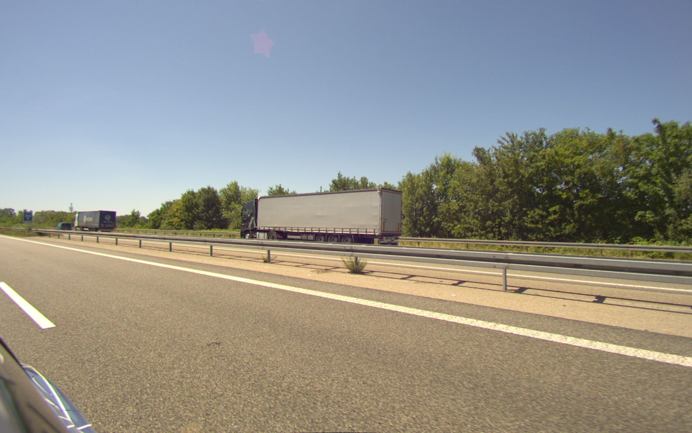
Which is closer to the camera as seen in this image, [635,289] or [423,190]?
[635,289]

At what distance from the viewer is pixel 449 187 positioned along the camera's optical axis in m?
33.3

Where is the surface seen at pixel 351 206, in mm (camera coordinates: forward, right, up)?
(25218, 734, 585)

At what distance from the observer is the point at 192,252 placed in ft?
54.2

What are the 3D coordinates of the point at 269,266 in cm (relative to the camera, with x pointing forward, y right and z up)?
(1131, -223, -155)

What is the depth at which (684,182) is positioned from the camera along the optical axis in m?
21.1

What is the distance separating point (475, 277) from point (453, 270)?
1.64 meters

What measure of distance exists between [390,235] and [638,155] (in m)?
17.1

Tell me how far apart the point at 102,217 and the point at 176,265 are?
62634 millimetres

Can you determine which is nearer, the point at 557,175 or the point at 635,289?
the point at 635,289

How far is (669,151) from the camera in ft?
73.6

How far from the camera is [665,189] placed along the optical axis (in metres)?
22.3

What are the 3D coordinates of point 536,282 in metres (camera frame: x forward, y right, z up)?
(8.09, 4.41, -1.47)

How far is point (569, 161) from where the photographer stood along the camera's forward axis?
24.6 meters

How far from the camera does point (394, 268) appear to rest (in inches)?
424

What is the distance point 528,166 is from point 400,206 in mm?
13810

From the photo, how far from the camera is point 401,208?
22505 millimetres

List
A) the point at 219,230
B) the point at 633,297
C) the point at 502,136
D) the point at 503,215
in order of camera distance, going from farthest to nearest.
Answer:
1. the point at 219,230
2. the point at 503,215
3. the point at 502,136
4. the point at 633,297

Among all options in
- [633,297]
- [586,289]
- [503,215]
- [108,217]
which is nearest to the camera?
[633,297]

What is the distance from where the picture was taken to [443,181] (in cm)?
3381

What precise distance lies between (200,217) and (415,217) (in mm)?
47846

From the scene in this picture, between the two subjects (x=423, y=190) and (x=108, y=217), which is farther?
(x=108, y=217)

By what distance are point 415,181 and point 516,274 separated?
81.9ft
